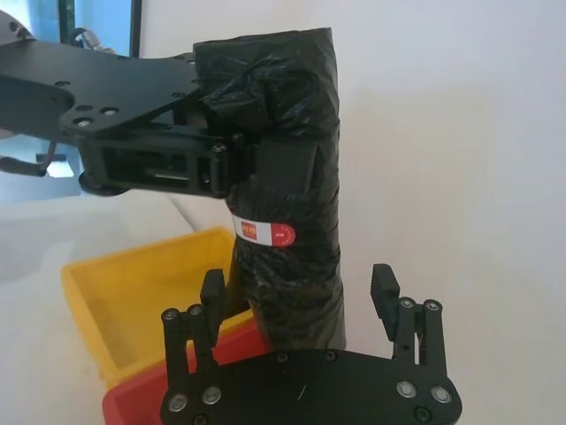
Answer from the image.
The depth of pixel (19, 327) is 40.7 cm.
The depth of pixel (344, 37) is 36.0 cm.
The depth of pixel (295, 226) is 14.0 cm.
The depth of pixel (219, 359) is 40.0 cm.
